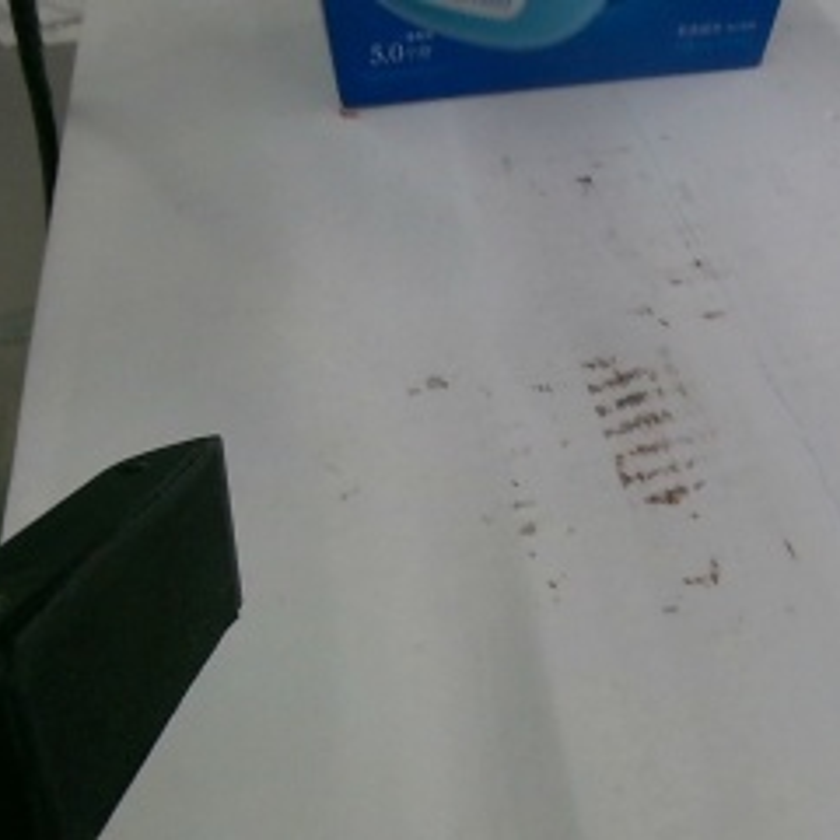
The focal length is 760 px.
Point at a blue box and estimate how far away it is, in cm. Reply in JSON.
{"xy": [418, 47], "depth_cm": 38.9}
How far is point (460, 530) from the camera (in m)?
0.28
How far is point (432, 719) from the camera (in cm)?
23.9
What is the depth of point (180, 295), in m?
0.33
